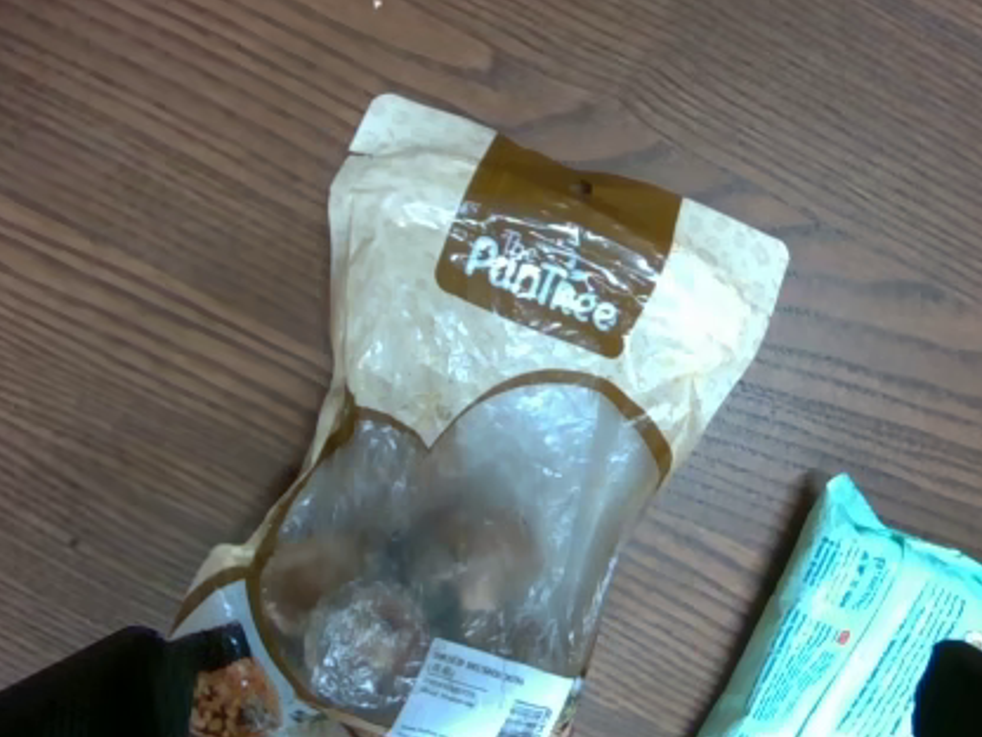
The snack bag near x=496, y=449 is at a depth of 25 centimeters.
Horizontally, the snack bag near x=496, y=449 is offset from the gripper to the left.
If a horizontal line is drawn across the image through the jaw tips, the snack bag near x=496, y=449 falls above it.
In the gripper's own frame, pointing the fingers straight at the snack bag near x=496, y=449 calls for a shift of 2 centimeters left and 5 centimeters down.
